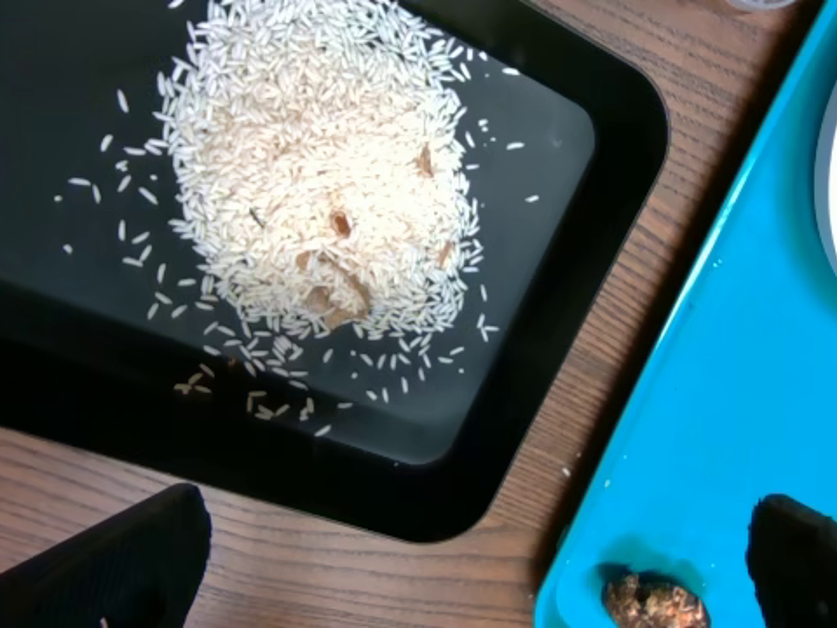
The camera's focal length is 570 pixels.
By how much should the gripper move forward to bring its tips level with the black tray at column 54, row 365?
1. 10.6 cm
2. 6.2 cm
3. 31.4 cm
4. 18.2 cm
1
Which way is the black tray from the gripper, left or right?
1. left
2. right
1
